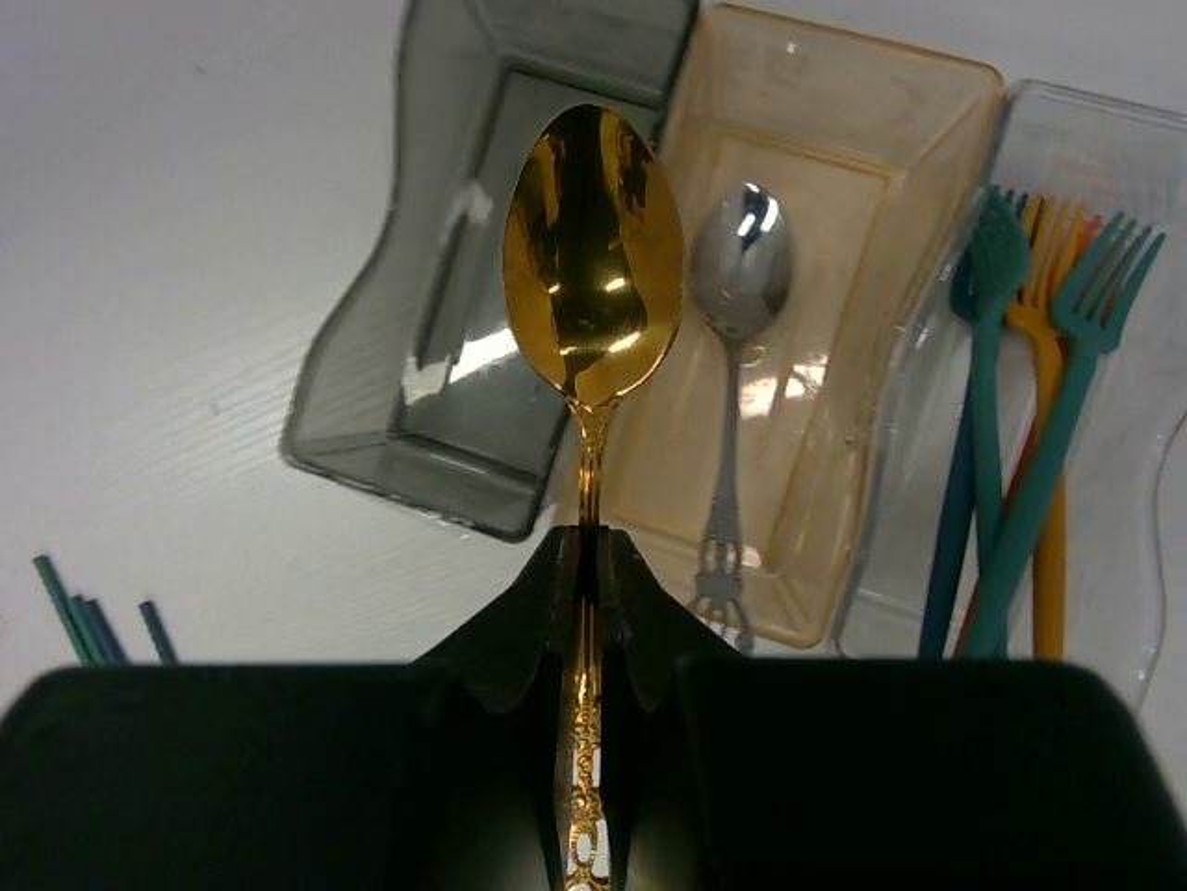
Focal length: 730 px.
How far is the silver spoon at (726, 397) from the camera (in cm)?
24.6
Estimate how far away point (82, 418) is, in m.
0.292
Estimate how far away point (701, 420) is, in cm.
25.9
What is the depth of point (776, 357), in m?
0.255
